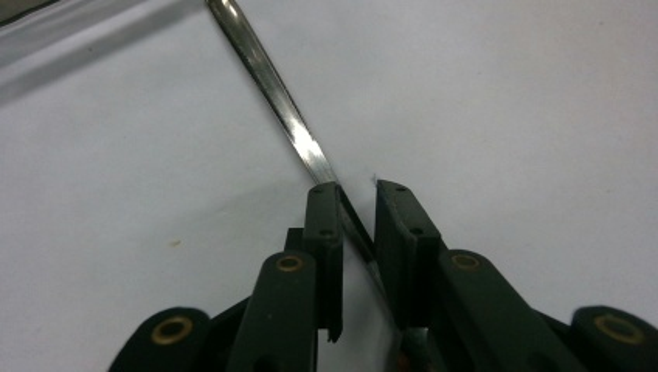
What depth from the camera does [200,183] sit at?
11.2 centimetres

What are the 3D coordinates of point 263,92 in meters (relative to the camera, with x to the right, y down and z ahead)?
(-0.023, -0.033, 0.118)

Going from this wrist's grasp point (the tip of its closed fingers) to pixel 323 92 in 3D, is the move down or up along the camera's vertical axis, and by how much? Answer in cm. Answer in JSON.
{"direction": "up", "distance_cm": 4.1}

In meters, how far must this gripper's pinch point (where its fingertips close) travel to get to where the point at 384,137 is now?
0.027

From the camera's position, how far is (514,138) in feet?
0.395

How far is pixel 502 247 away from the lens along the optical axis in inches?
4.50

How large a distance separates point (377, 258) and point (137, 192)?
0.081 m

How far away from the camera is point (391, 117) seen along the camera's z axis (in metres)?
0.119

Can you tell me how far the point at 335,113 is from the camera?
0.388 ft

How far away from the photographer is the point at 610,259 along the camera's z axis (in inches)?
4.55

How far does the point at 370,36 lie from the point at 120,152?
0.316ft

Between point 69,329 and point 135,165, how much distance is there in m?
0.054

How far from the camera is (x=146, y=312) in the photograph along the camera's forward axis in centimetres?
10.5

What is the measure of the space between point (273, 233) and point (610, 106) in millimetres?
132

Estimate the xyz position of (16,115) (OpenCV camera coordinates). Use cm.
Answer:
(-10.5, -2.4, 11.2)

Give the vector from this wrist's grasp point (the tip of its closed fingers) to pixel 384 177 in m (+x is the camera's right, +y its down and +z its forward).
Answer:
(0.009, -0.010, 0.002)

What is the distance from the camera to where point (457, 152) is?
0.389 feet

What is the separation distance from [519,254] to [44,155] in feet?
0.534

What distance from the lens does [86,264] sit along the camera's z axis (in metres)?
0.106

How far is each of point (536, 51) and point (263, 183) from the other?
4.44 inches

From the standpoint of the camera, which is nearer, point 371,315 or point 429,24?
point 371,315

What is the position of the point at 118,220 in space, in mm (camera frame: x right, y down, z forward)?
(-68, 11, 109)

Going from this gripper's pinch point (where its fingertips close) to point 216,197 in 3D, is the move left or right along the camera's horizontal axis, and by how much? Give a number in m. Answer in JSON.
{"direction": "left", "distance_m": 0.047}
